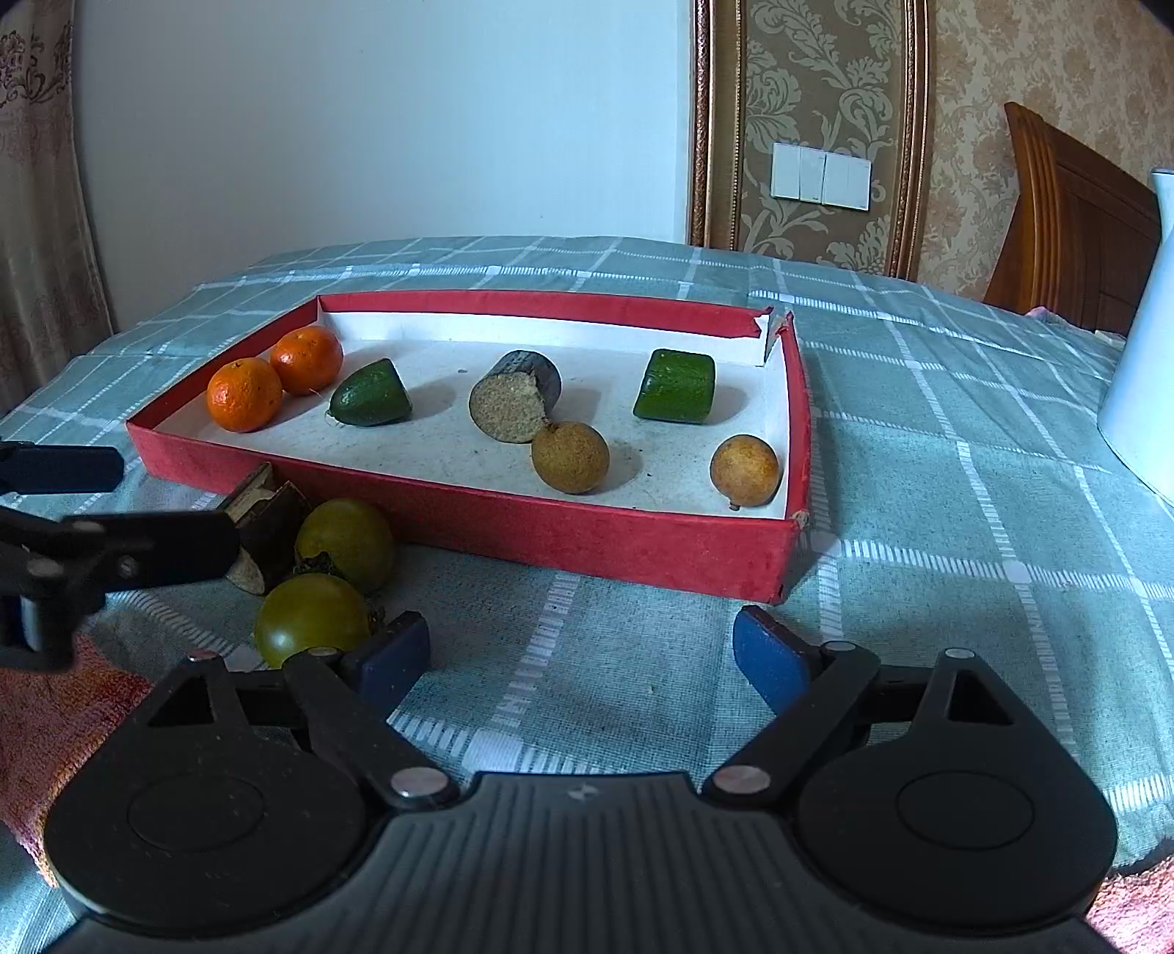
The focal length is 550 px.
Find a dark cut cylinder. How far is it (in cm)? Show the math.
Location: (511, 402)
Opposite edges: (485, 432), (550, 361)
Apparent size = √((550 - 485)² + (432 - 361)²) = 96 px
Physical size ≈ 4.3 cm
Distance from the camera = focal length × physical size / apparent size = 550 × 4.3 / 96 = 24.6 cm
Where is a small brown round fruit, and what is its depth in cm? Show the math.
Location: (569, 452)
Opposite edges: (531, 457), (609, 457)
Apparent size = 609 - 531 = 78 px
Physical size ≈ 2.9 cm
Distance from the camera = focal length × physical size / apparent size = 550 × 2.9 / 78 = 20.4 cm
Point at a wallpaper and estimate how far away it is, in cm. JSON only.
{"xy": [825, 67], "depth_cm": 58.6}
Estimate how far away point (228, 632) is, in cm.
15.7
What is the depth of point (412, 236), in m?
0.840
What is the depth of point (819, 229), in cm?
74.4
